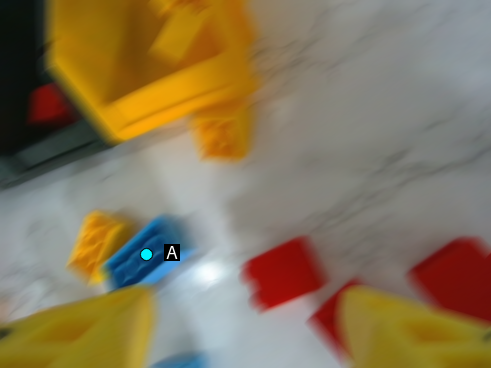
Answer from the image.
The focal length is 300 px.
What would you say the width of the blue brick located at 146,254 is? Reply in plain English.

Something like 36 mm.

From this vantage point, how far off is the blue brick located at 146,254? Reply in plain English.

It's 214 mm away.

